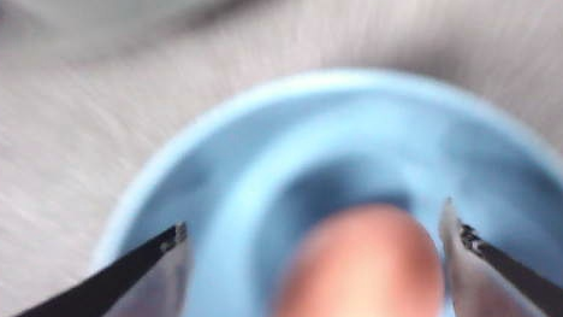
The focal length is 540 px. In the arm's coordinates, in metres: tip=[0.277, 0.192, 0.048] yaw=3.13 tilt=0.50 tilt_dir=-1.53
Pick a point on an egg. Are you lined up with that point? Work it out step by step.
Egg: at (359, 297)
Going straight down, the gripper lands at: (320, 235)
Offset right in the image ≈ 0.010 m
Offset up in the image ≈ -0.015 m
Image right, in the arm's axes = (cos(yaw), sin(yaw)) = (cos(3.13), sin(3.13)) = (-1.000, 0.012)
Image up, in the arm's axes = (-sin(yaw), cos(yaw)) = (-0.012, -1.000)
Move = offset right × image right + offset up × image up = 0.010 × (-1.000, 0.012) + (-0.015) × (-0.012, -1.000) = (-0.010, 0.015) m
Goal = tip + move = (0.277, 0.192) + (-0.010, 0.015) = (0.267, 0.207) m
Length of the move = √((-0.010)² + 0.015²) = 0.018 m
Lined up (within 0.02 m)? 0.018 < 0.02, so yes
